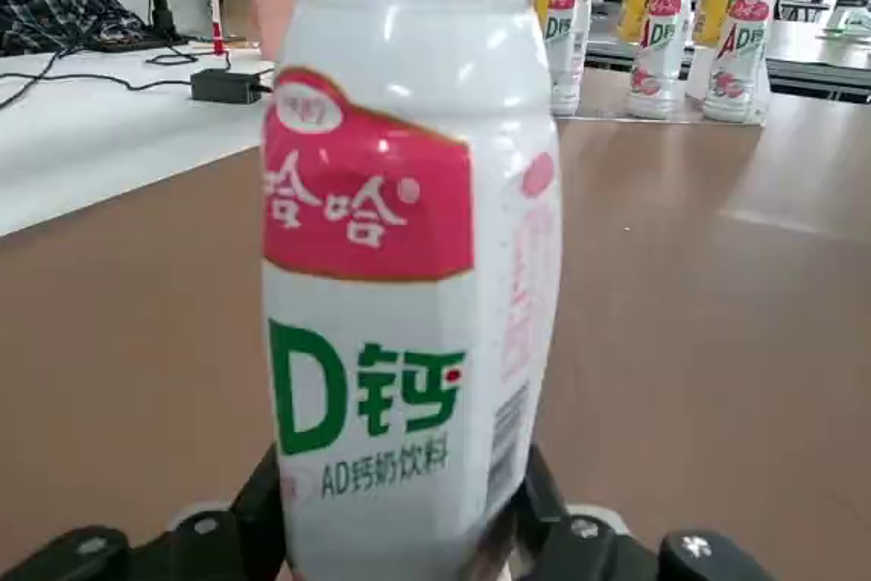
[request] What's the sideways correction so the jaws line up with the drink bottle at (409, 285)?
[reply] Roughly 5 millimeters to the right for the drink bottle at (409, 285).
